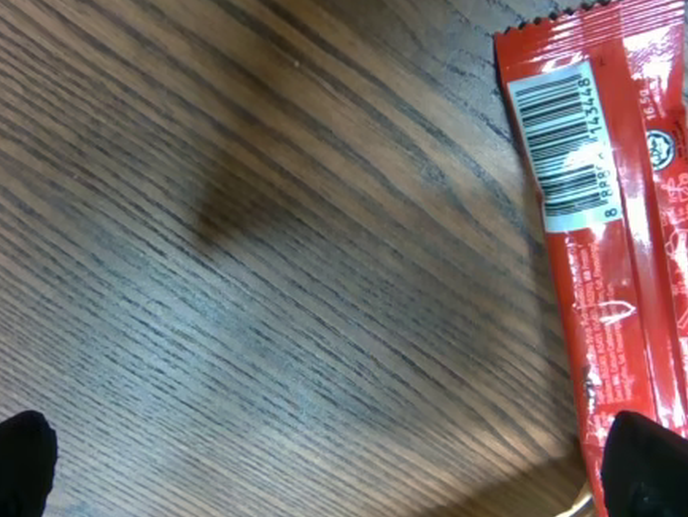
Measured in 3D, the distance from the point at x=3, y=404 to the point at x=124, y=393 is 0.039m.
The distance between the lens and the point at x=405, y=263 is 0.126m.
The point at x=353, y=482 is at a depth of 0.152m.
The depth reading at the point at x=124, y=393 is 0.144m.
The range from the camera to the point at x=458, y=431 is 0.144m.
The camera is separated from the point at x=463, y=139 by 0.115m.
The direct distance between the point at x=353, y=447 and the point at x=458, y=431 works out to 0.030m.
